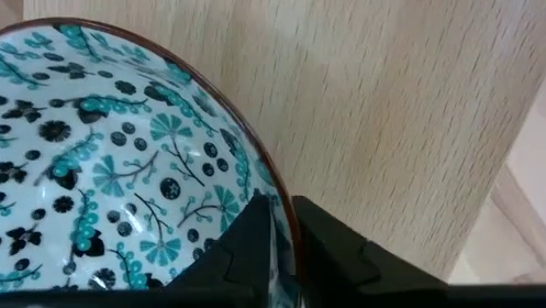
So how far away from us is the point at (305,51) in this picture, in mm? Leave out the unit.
128
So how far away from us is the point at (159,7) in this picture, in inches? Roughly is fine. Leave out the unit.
5
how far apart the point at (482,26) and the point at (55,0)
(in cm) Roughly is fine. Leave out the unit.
16
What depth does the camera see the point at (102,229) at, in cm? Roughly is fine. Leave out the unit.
16
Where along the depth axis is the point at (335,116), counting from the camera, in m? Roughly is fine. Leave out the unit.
0.13
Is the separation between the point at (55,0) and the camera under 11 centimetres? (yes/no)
No.
